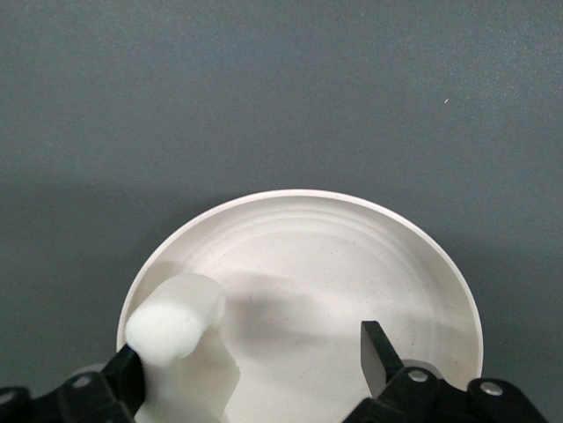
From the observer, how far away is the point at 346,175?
0.19 m

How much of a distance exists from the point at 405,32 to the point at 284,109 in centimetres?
7.2

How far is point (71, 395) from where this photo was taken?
0.323 feet

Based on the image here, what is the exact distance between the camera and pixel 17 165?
0.19 meters

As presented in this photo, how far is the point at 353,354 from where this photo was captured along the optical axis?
0.686 ft

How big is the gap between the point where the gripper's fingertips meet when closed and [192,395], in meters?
0.04

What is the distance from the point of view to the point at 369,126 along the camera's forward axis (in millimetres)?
182

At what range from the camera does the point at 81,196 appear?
0.19 meters

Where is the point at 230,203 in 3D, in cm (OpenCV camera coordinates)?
(-2.8, -0.6, 17.5)

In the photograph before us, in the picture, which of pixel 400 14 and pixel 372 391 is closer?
pixel 372 391

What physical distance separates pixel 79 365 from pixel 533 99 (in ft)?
1.02

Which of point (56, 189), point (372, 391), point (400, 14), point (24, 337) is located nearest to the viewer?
point (372, 391)

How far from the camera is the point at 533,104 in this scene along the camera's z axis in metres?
0.18

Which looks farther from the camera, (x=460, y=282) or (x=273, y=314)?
(x=273, y=314)

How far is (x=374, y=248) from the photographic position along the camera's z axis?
0.19 meters

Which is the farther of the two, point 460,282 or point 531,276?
point 531,276

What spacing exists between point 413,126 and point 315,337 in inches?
5.27

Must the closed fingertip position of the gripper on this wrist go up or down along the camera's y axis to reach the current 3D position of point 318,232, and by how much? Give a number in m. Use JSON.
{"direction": "up", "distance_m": 0.053}

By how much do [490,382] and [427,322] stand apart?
4.03 inches

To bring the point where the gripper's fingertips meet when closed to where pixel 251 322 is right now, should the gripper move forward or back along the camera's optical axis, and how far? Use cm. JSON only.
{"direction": "forward", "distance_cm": 4.1}

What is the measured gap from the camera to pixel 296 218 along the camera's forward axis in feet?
0.62

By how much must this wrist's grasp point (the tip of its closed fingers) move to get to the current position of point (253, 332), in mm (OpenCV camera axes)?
(-8, 9, 42)

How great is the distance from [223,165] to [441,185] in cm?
12.1

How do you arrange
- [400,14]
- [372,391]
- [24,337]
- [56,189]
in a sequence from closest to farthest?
[372,391]
[400,14]
[56,189]
[24,337]

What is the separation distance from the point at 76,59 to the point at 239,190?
0.357 ft

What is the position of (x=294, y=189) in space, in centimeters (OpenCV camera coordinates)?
(0.6, -1.5, 19.1)

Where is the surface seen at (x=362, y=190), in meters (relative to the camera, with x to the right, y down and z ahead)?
(0.044, -0.014, 0.190)
